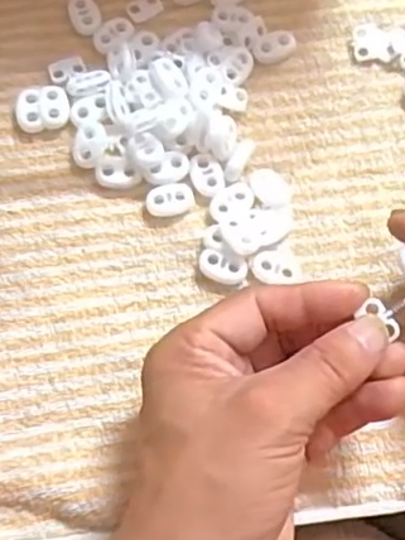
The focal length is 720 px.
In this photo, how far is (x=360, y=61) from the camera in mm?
366

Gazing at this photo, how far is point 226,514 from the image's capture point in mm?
228

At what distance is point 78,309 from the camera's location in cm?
32.6

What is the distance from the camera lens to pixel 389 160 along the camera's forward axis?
353mm

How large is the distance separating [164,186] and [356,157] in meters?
0.096

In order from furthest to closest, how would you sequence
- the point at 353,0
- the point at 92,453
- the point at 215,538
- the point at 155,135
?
1. the point at 353,0
2. the point at 155,135
3. the point at 92,453
4. the point at 215,538

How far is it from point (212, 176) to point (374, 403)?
130mm

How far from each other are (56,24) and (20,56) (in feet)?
0.083

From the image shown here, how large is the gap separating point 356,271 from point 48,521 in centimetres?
17.5

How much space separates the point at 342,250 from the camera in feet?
1.112

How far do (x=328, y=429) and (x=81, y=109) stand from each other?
7.42 inches

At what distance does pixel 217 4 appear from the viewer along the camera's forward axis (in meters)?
0.368

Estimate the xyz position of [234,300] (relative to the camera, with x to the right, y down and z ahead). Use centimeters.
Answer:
(1.2, 1.2, 28.0)

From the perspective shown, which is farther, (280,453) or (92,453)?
(92,453)

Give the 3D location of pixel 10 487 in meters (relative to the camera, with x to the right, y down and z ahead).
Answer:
(-0.079, 0.090, 0.300)

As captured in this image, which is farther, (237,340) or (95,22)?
(95,22)

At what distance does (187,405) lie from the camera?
0.253m

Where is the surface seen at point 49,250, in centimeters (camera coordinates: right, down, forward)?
(-7.1, -0.9, 33.3)

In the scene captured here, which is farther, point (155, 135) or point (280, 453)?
point (155, 135)

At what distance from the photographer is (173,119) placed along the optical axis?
334 millimetres

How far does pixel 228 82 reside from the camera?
352 millimetres

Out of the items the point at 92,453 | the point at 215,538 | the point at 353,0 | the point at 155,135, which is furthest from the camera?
the point at 353,0
